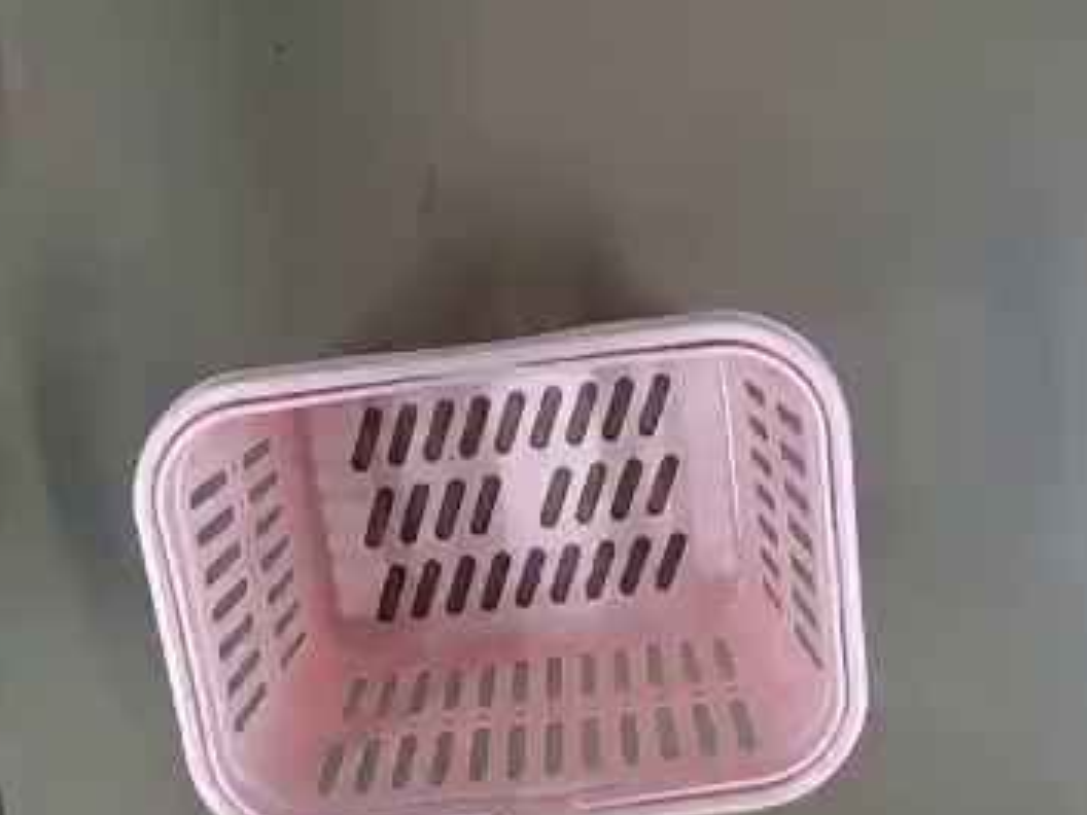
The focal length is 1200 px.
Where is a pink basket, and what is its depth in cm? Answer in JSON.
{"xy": [501, 588], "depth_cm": 62.5}
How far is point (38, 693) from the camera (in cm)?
64.6
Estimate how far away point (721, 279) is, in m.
0.585
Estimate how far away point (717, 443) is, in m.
0.604
